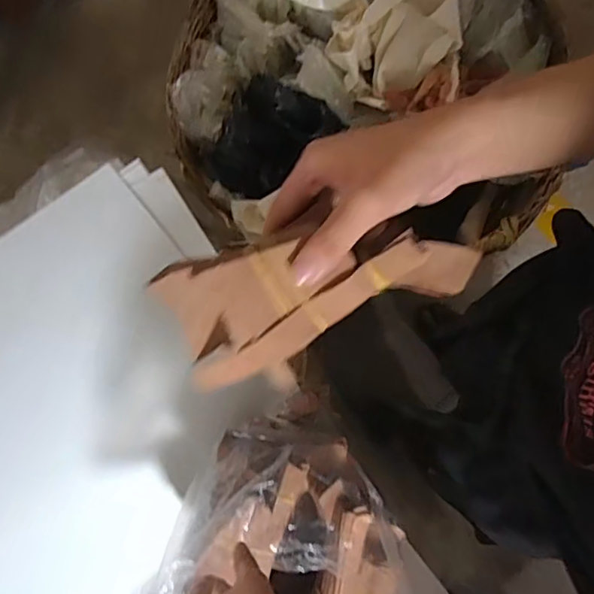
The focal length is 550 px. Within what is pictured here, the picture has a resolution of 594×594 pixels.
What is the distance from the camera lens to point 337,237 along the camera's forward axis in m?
0.319

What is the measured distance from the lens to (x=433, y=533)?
858mm

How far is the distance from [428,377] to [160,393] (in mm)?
659

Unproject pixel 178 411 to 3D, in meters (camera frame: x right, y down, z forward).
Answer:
(-0.166, 0.161, 0.776)

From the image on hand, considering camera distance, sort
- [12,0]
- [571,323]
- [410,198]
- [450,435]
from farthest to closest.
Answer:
[12,0], [450,435], [571,323], [410,198]

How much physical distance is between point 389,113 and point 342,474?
58.5 centimetres

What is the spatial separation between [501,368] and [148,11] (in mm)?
1599

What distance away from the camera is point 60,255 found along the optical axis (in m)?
0.842

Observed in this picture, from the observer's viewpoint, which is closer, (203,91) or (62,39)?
(203,91)

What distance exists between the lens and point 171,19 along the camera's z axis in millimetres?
1633

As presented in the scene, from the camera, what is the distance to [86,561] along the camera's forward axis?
0.879 metres

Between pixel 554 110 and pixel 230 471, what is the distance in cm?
50.4

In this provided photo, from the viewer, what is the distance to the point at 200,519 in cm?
59.7

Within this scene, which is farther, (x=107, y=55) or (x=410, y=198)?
(x=107, y=55)

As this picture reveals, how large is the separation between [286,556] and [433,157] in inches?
16.61

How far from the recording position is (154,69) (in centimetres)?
170.9

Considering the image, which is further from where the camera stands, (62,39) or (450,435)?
(62,39)

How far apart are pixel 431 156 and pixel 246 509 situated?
16.22 inches

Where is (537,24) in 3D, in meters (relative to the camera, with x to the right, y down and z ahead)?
(0.424, -0.479, 0.971)

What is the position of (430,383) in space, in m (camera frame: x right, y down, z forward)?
(0.298, 0.194, 1.234)

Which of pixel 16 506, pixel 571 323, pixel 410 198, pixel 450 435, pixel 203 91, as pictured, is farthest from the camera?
pixel 203 91

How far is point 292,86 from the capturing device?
87.7 centimetres

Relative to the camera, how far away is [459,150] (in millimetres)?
333
